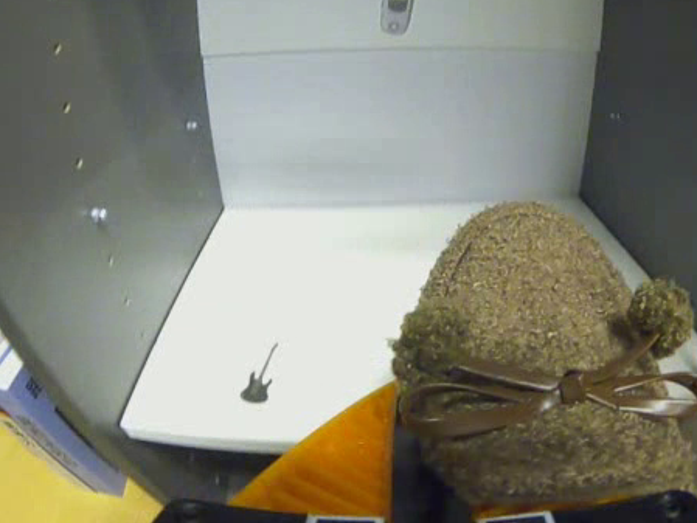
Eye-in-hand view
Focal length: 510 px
[request] Locate the thin brown ribbon bow with one point.
[reply] column 567, row 391
[request] Need depth of the fuzzy brown shoe at column 536, row 306 from the camera. (in cm)
[reply] about 14.0 centimeters
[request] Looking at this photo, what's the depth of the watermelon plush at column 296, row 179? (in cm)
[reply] This image doesn't seem to have a watermelon plush in it.
[request] Length of the straight line joining the open shoe cabinet at column 93, row 58 and the spot at column 267, row 514? (in cm)
[reply] about 25.5 centimeters
